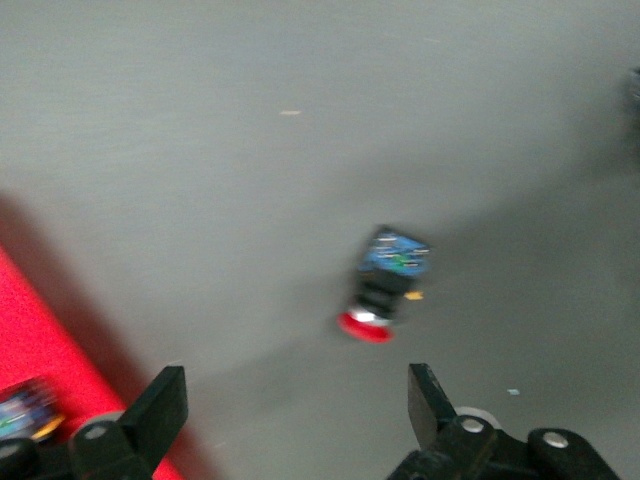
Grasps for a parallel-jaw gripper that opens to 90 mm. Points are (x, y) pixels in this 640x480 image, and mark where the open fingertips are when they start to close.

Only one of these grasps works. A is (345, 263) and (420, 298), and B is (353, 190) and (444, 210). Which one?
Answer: A

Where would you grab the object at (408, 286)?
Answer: [[346, 267], [421, 294]]

